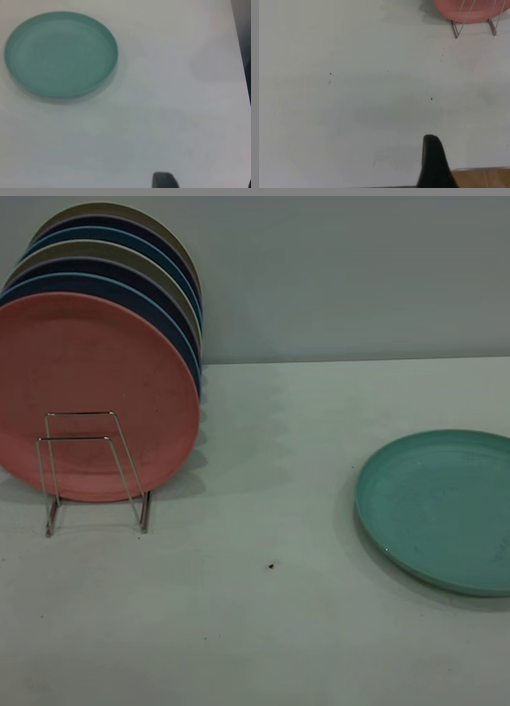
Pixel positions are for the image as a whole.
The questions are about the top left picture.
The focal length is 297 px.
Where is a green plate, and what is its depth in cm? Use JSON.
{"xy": [61, 52], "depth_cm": 55.9}
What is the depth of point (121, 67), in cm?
55.6
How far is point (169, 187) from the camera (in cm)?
10.9
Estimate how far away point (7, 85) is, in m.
0.521
